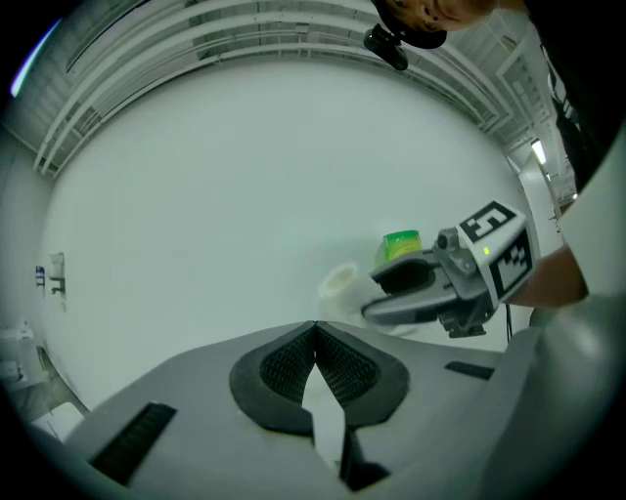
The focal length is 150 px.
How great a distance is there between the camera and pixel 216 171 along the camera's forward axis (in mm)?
363

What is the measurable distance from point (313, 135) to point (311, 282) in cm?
47.1

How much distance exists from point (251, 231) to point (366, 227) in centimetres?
29.8

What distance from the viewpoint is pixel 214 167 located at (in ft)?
1.195

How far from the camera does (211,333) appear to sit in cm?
29.6

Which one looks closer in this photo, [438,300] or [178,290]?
[438,300]

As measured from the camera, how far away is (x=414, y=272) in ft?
0.598

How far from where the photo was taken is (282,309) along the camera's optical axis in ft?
1.078

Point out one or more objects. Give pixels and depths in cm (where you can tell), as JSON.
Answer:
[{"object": "white roll", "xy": [341, 283]}, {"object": "green roll", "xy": [400, 244], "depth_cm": 31.2}]

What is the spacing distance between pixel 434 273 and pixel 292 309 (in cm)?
28.9

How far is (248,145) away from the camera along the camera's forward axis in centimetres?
38.9

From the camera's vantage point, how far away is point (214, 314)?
12.00 inches

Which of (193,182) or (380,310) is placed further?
(193,182)

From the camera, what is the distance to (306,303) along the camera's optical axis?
0.337m

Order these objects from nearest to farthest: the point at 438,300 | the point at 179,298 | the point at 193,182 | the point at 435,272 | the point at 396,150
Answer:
1. the point at 438,300
2. the point at 435,272
3. the point at 179,298
4. the point at 193,182
5. the point at 396,150

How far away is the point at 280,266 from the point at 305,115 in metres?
0.552

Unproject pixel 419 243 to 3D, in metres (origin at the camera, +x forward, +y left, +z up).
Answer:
(0.303, -0.246, 0.017)

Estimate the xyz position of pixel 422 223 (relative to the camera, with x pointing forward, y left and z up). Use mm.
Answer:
(415, -351, 90)
